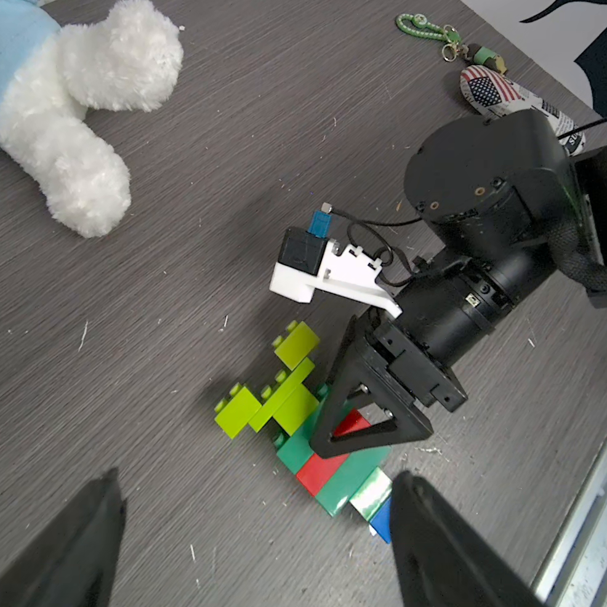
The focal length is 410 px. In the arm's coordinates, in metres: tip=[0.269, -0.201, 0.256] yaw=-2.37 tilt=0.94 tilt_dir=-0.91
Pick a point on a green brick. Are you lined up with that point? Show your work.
Green brick: pixel (354, 463)
Where the gripper would land if it went straight down: (200, 492)
Offset right in the picture ≈ 0.111 m
Offset up in the picture ≈ 0.017 m
Picture right, in the arm's axes = (cos(yaw), sin(yaw)) = (cos(-2.37), sin(-2.37)) = (-0.717, -0.697)
Picture up, in the arm's axes = (-sin(yaw), cos(yaw)) = (0.697, -0.717)
Move = offset right · picture right + offset up · picture up = 0.111 · (-0.717, -0.697) + 0.017 · (0.697, -0.717) = (-0.068, -0.090) m
Target = tip + move = (0.269, -0.201) + (-0.068, -0.090) = (0.201, -0.291) m
Length of the move = √((-0.068)² + (-0.090)²) = 0.113 m
Lined up (within 0.02 m)? 0.113 ≥ 0.02, so no
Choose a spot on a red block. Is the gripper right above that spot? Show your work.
Red block: pixel (317, 469)
Where the gripper would land if it went straight down: (200, 492)
Offset right in the picture ≈ 0.083 m
Offset up in the picture ≈ 0.014 m
Picture right, in the arm's axes = (cos(yaw), sin(yaw)) = (cos(-2.37), sin(-2.37)) = (-0.717, -0.697)
Picture up, in the arm's axes = (-sin(yaw), cos(yaw)) = (0.697, -0.717)
Move = offset right · picture right + offset up · picture up = 0.083 · (-0.717, -0.697) + 0.014 · (0.697, -0.717) = (-0.050, -0.068) m
Target = tip + move = (0.269, -0.201) + (-0.050, -0.068) = (0.219, -0.269) m
Length of the move = √((-0.050)² + (-0.068)²) = 0.084 m
Lined up (within 0.02 m)? 0.084 ≥ 0.02, so no
